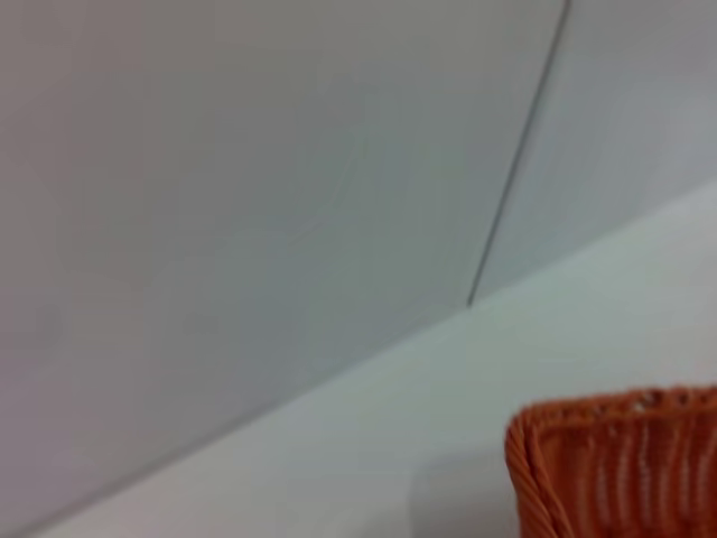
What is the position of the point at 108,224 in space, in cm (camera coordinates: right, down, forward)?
(-9.0, -1.8, 25.6)

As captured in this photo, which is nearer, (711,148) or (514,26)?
(514,26)

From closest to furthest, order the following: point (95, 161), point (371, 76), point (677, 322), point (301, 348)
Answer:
point (95, 161) < point (371, 76) < point (301, 348) < point (677, 322)

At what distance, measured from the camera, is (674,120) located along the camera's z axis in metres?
0.541

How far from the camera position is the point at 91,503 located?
357 mm

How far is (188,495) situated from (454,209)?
22.1cm

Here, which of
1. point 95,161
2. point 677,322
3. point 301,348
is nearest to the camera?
point 95,161

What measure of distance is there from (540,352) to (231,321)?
24.7 cm

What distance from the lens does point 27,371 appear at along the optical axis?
0.899 ft

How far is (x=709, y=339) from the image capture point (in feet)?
1.710

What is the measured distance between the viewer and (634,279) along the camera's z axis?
56.6 centimetres

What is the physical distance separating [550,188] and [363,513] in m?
0.249

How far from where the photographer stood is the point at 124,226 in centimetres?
26.1

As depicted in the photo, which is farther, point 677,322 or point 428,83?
point 677,322

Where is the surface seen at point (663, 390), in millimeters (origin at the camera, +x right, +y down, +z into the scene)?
(158, 60, 349)

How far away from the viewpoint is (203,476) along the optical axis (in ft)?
1.252

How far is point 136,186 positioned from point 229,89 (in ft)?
0.164

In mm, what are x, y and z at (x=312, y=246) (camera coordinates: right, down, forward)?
(-19, -13, 341)

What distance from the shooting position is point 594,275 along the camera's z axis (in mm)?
564

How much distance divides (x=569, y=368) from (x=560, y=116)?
0.569 feet

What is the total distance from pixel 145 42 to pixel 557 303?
1.293 ft

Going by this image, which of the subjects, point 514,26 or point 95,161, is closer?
point 95,161

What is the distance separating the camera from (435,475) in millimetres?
398
